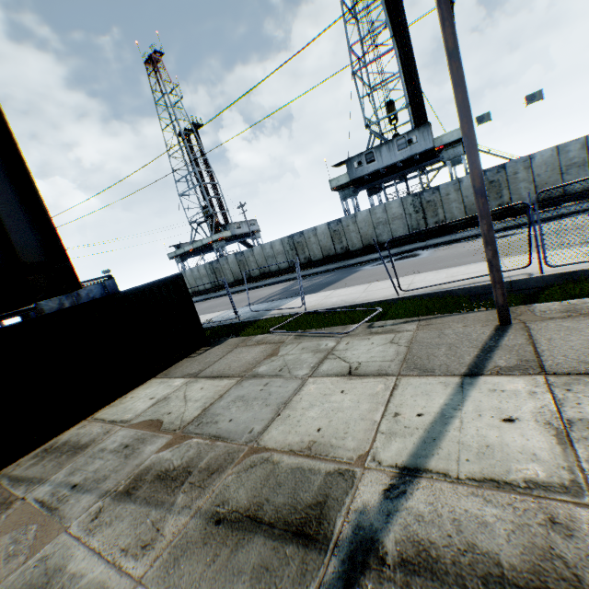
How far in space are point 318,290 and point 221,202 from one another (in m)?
39.5

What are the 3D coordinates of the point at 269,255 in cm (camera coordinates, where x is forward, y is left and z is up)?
(2861, 246, 380)

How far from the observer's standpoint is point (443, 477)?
317cm

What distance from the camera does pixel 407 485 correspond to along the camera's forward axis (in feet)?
10.5

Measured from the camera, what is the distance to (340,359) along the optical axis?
22.0ft

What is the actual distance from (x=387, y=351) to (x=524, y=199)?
59.4ft

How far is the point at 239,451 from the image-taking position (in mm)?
4652

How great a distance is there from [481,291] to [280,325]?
21.5ft

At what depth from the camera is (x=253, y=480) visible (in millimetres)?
3961

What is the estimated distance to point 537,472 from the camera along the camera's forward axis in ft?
9.53

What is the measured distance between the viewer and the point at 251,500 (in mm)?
3660

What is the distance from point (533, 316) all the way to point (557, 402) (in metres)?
2.86

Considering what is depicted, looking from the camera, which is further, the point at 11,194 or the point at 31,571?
the point at 31,571

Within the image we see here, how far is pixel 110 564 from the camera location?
11.1ft

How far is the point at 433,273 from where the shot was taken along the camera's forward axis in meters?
11.5

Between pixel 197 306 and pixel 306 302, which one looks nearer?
pixel 306 302

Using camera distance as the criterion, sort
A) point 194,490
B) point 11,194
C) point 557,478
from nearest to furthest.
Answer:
point 11,194
point 557,478
point 194,490

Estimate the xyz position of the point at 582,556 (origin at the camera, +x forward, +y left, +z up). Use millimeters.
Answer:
(2207, -2155, -1962)

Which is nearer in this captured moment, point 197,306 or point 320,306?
point 320,306

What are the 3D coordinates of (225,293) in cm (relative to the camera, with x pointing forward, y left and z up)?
(2922, 689, 14)

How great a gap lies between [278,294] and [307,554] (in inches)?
673

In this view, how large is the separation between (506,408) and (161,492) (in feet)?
16.1

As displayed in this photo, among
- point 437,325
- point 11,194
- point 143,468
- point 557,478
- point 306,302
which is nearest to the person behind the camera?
point 11,194
